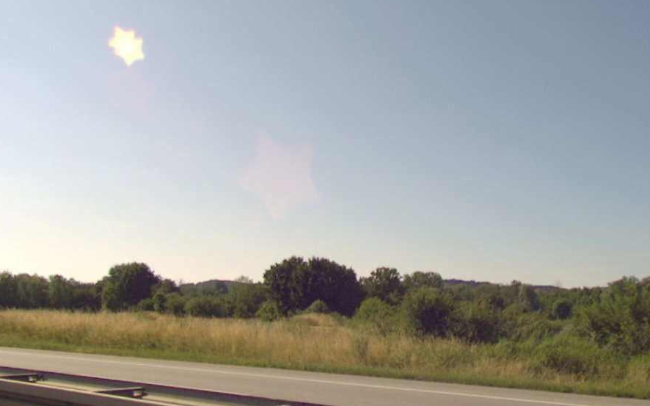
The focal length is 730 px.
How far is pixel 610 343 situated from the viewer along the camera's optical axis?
26021 mm

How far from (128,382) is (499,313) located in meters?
17.9

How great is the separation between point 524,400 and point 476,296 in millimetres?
16462

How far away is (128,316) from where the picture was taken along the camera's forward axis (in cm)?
4158

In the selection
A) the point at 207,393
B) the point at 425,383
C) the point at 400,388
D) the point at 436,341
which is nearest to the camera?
the point at 207,393

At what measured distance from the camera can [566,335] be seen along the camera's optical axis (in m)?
27.0

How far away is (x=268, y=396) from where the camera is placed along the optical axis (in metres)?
12.9

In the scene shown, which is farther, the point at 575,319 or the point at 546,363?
the point at 575,319

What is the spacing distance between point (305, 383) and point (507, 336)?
572 inches

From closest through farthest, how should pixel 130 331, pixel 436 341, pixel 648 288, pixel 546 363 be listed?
pixel 546 363 → pixel 648 288 → pixel 436 341 → pixel 130 331

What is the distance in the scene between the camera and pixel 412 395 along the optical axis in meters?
13.6

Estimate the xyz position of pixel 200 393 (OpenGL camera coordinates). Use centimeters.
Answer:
(-227, -337, -1312)

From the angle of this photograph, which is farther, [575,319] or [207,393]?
[575,319]

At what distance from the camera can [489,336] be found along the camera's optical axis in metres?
28.8

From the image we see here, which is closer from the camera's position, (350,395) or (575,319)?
(350,395)

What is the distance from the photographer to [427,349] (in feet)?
83.1

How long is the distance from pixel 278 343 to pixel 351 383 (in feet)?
46.0

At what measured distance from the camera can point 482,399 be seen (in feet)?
43.4

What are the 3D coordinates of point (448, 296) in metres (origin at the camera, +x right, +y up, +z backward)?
(5.31, -3.88, -30.99)

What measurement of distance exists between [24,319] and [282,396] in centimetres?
3589

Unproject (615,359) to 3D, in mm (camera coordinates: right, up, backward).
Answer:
(9622, -5005, -23699)

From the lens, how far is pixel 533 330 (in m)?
27.7

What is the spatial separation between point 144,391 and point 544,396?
7.70 meters
